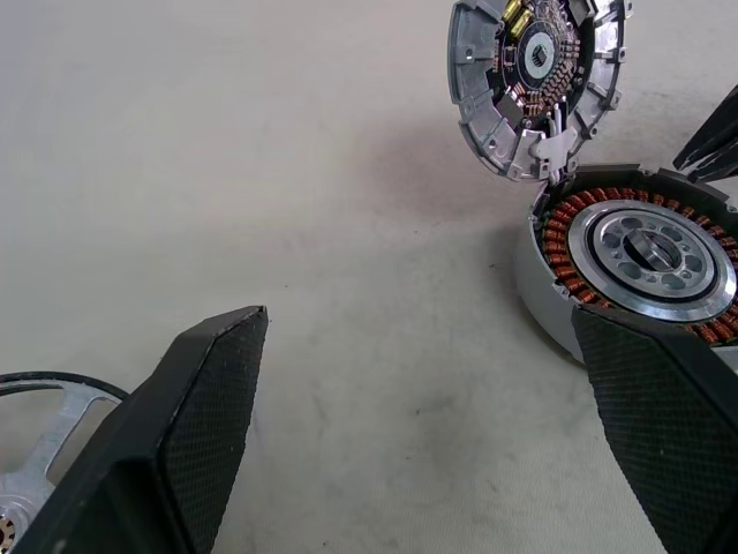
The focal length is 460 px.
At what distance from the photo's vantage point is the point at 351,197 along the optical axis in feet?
0.719

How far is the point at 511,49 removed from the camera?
0.167 metres

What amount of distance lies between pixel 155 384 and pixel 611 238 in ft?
0.571

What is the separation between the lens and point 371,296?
185 mm

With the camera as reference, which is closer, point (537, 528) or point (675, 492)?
point (675, 492)

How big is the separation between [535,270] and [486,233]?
4.4 centimetres

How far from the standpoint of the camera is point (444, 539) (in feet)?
0.428

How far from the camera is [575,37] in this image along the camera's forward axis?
0.581 ft

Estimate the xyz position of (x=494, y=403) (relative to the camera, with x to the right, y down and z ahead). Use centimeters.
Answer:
(4.3, 4.3, 15.8)

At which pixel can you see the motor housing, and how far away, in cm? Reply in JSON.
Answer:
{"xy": [627, 264], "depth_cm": 17.3}

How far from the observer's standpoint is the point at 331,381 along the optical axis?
16.1 cm

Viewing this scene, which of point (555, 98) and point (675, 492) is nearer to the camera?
point (675, 492)

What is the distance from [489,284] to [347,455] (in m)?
0.091

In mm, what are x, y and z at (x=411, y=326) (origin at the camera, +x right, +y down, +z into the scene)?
(16, 18, 176)

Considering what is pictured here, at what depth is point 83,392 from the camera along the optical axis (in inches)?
5.12

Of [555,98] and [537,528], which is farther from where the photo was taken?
[555,98]

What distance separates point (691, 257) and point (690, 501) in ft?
0.463

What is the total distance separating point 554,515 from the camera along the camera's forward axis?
13.5 centimetres
